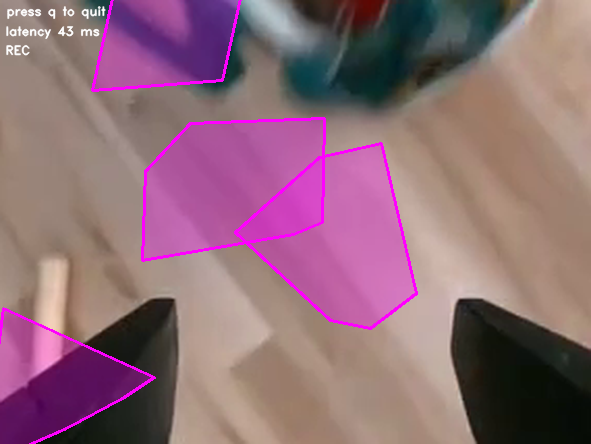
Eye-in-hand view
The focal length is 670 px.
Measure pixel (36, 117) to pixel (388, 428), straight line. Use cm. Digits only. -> 25.5
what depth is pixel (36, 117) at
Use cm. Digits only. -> 37.2
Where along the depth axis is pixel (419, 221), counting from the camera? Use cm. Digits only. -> 32.9
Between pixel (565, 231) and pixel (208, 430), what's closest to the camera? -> pixel (565, 231)
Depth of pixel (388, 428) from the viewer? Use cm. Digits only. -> 34.5
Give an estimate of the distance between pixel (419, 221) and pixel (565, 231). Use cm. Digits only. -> 6.5
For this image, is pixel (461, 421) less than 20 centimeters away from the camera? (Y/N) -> N.
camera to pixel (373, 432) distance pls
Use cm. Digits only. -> 34.7
